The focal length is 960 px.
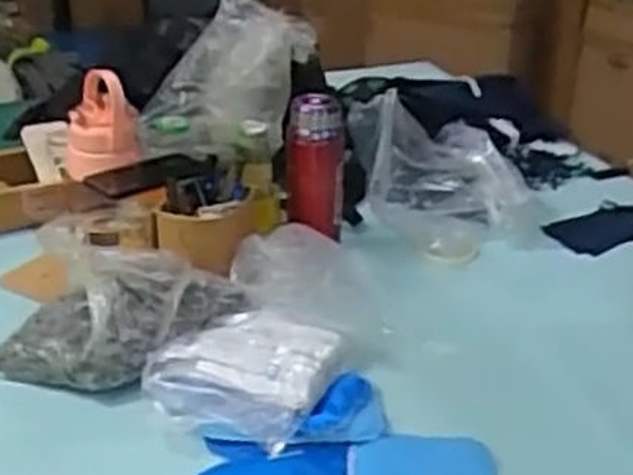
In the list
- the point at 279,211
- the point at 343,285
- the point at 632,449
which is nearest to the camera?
the point at 632,449

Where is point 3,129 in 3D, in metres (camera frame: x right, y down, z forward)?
(-0.520, -0.179, 1.620)

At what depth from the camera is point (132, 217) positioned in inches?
51.77

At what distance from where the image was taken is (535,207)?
4.524 ft

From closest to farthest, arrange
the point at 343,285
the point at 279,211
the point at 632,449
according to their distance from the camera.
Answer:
the point at 632,449, the point at 343,285, the point at 279,211

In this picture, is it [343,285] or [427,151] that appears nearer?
[343,285]

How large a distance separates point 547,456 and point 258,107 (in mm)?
768

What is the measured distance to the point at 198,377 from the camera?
1.03 m

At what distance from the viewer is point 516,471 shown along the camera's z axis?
1.05 meters

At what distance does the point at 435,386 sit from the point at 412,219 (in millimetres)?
369

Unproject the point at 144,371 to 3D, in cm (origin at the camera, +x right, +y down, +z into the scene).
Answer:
(-18.7, 14.6, 105.3)

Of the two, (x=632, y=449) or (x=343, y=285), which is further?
(x=343, y=285)

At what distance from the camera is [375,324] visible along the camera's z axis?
3.851ft

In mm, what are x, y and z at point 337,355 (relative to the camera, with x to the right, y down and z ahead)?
(24, 135, 1097)

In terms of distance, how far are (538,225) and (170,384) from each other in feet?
2.08

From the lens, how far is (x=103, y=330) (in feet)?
3.47

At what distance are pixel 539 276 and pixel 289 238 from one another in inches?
13.20

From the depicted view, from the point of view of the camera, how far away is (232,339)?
3.647 feet

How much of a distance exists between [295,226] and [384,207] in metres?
0.20

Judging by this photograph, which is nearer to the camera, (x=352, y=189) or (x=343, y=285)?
(x=343, y=285)

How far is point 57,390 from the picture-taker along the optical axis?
1.06 m

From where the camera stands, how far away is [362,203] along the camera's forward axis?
1.49 m

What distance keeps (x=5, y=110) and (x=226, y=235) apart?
0.65 metres
